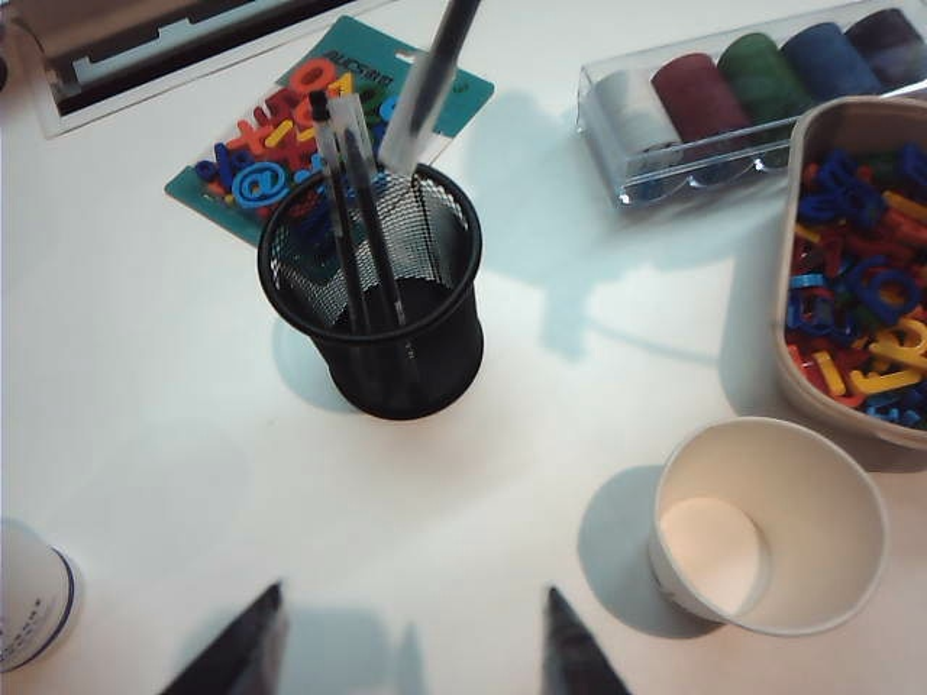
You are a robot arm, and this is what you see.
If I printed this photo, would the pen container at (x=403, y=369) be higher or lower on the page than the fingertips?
higher
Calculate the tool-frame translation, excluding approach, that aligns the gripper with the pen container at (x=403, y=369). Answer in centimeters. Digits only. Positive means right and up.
[-2.7, -7.8]
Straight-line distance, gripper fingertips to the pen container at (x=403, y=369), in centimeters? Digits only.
21.6
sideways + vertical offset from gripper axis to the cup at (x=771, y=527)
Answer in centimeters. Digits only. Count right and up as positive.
[13.6, -12.8]
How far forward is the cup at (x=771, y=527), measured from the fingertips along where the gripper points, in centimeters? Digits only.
15.0
